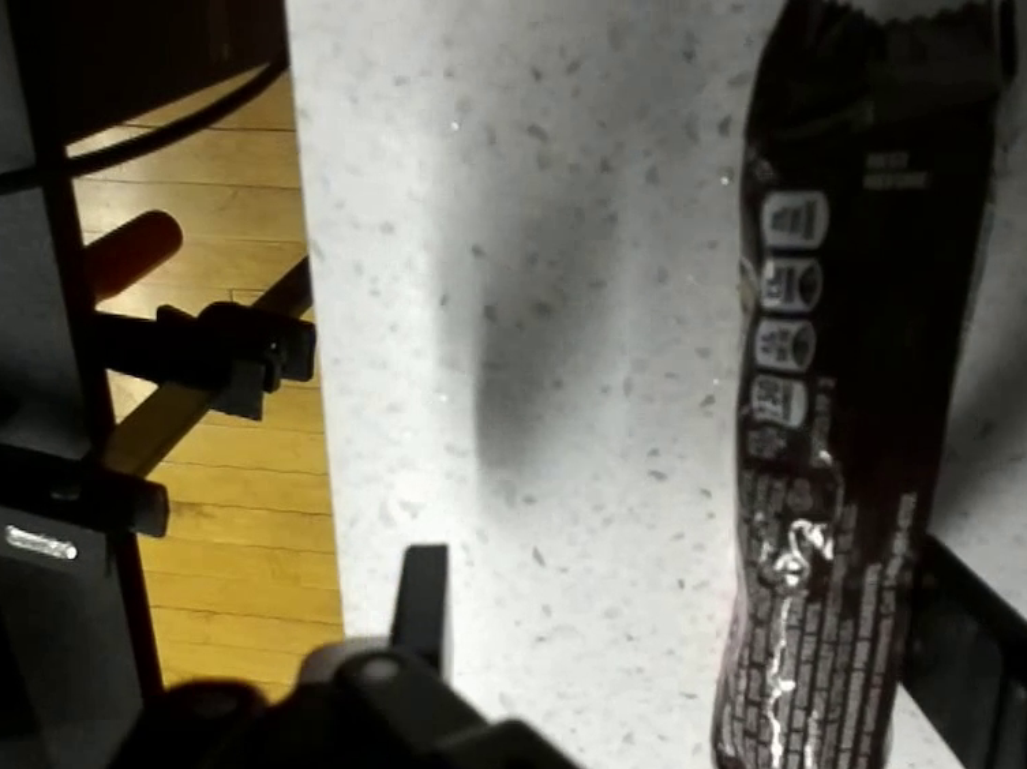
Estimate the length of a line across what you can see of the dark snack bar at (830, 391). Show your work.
True size ≈ 2.7 cm
Edge pixels: (742, 375), (945, 412)
Size in pixels = √((945 - 742)² + (412 - 375)²) = 206 px
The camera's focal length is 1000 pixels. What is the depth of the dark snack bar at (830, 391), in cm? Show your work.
Distance from the camera = focal length · true size / size in pixels = 1000 · 2.7 / 206 = 13.1 cm
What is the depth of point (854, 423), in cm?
13.8
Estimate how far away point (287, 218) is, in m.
1.057
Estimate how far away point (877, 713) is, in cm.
16.1
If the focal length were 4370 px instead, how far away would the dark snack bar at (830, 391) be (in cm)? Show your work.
Distance from the camera = focal length · true size / size in pixels = 4370 · 2.7 / 206 = 57.3 cm
